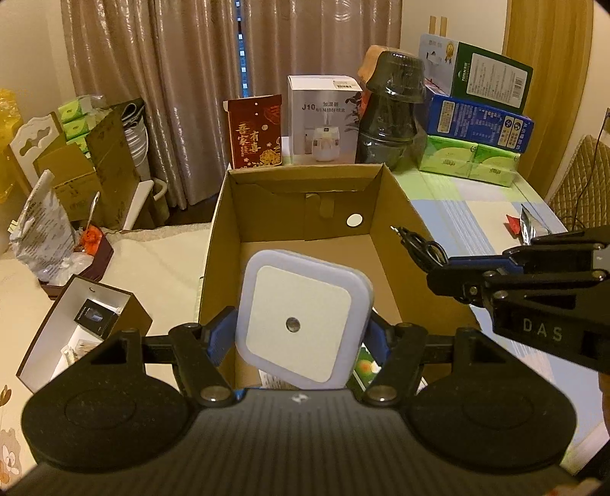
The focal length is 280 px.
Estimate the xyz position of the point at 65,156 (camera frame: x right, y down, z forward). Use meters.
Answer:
(-0.796, -0.293, 0.691)

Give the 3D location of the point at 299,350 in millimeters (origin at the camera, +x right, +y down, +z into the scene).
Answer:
(0, 47, 118)

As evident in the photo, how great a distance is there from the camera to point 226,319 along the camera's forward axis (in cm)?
12.3

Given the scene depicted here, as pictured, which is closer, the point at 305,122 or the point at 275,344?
the point at 275,344

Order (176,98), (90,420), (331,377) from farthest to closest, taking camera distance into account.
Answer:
(176,98)
(331,377)
(90,420)

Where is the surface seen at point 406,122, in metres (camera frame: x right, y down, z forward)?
(0.216, -0.244, 0.513)

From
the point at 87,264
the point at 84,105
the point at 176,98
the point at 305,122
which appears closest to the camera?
the point at 305,122

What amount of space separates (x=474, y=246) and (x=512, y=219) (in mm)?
130

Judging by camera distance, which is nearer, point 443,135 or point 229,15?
point 443,135

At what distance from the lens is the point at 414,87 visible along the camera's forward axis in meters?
0.444

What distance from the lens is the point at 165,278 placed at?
72.3 centimetres

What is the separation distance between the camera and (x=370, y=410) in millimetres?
54

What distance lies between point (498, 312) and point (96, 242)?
0.983m

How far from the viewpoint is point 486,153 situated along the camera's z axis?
530mm

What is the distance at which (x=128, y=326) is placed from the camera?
53.2cm

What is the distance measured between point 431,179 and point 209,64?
1.256 m

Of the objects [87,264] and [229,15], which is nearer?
[87,264]

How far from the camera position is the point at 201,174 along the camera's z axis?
1616 mm

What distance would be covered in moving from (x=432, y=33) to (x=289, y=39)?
703 mm

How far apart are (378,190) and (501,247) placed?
10.92 inches

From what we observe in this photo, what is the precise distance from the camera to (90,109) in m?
0.873

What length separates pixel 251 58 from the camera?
119.7cm

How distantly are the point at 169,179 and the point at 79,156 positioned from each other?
83.6 centimetres
